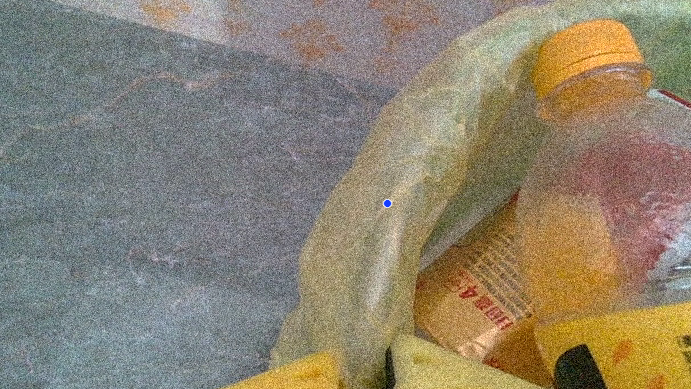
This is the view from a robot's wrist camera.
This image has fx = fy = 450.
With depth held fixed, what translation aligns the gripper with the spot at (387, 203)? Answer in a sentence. Adjust 0.5 centimetres to the right and 2.7 centimetres up.
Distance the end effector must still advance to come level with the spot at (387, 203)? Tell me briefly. Estimated 1.8 centimetres.
